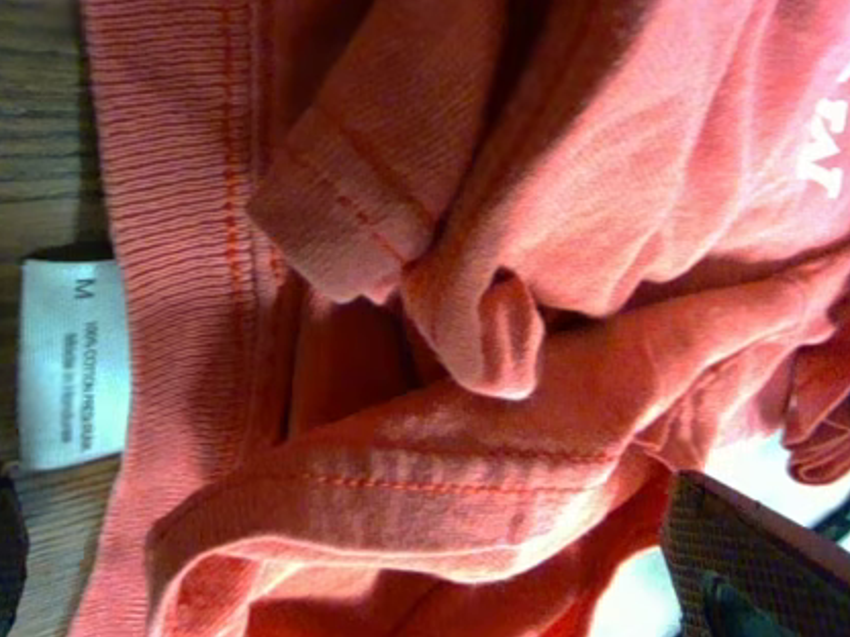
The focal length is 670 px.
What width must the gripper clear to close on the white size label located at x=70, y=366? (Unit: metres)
Approx. 0.014 metres
